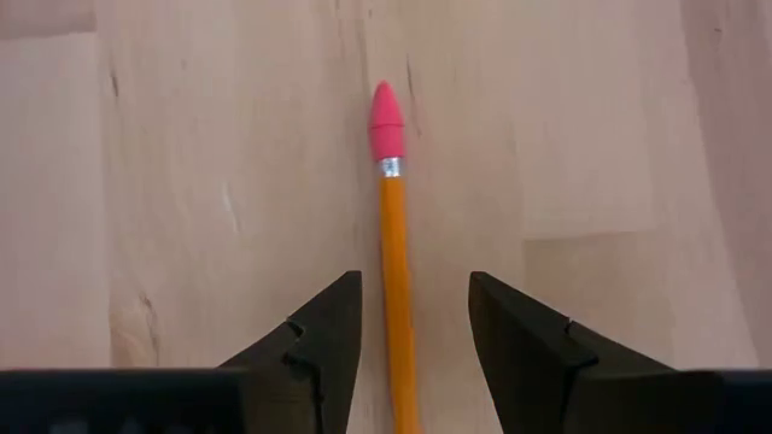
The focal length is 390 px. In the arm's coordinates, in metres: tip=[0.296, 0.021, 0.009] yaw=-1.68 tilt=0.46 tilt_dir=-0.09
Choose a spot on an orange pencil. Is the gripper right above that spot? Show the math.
Orange pencil: pixel (395, 289)
Going straight down, the gripper lands at: (417, 282)
Error right in the picture ≈ -0.007 m
Error up in the picture ≈ -0.002 m
Picture right, in the arm's axes = (cos(yaw), sin(yaw)) = (cos(-1.68), sin(-1.68)) = (-0.109, -0.994)
Picture up, in the arm's axes = (-sin(yaw), cos(yaw)) = (0.994, -0.109)
Move = error right × picture right + error up × picture up = -0.007 × (-0.109, -0.994) + (-0.002) × (0.994, -0.109) = (-0.001, 0.007) m
Goal = tip + move = (0.296, 0.021) + (-0.001, 0.007) = (0.295, 0.028) m
Distance to move = √((-0.001)² + 0.007²) = 0.007 m
Lined up (within 0.02 m)? 0.007 < 0.02, so yes
